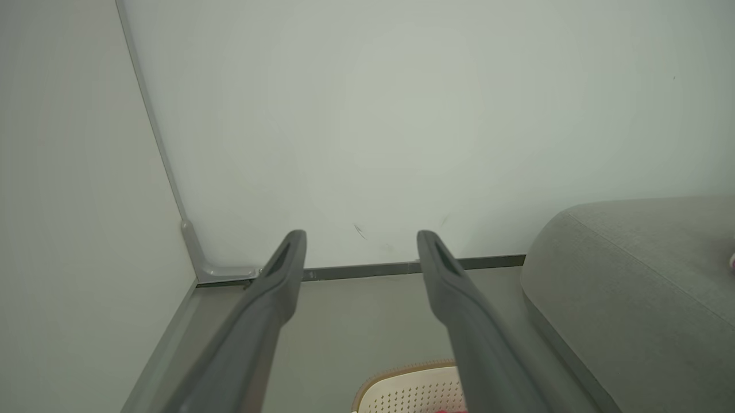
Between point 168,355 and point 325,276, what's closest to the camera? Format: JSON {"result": "point 168,355"}
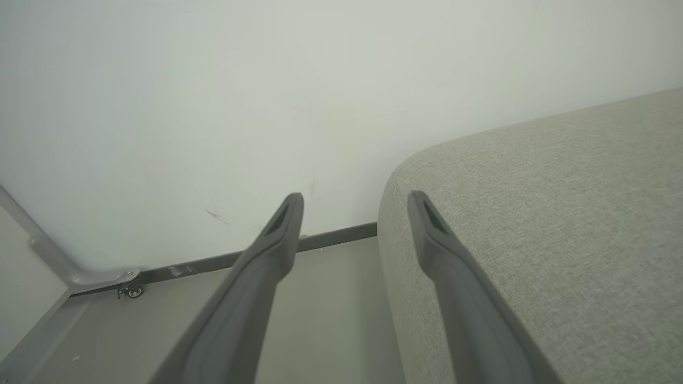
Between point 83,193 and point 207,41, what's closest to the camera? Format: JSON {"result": "point 207,41"}
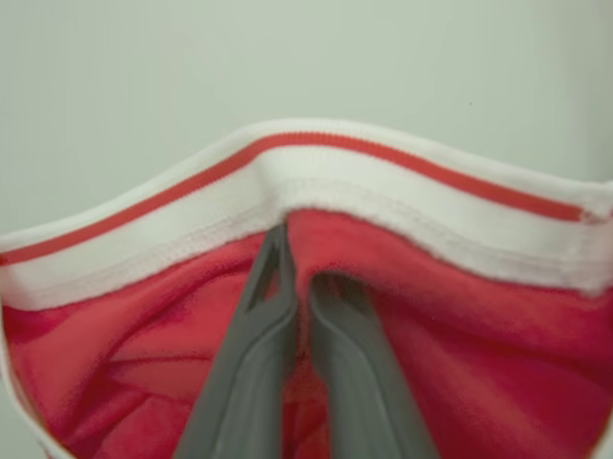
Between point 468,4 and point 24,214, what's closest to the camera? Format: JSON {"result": "point 24,214"}
